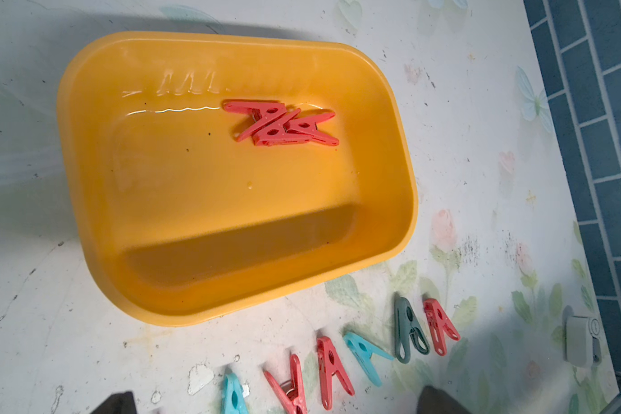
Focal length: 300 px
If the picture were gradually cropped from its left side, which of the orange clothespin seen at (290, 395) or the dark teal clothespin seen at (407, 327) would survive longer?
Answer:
the dark teal clothespin
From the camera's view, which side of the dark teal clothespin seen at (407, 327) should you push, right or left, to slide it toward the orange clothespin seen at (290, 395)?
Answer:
right
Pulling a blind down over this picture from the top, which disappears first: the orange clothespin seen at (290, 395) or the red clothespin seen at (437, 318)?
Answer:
the red clothespin
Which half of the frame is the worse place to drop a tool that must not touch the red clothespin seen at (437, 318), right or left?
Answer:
right
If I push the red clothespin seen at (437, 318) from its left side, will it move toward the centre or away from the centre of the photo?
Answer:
away from the centre
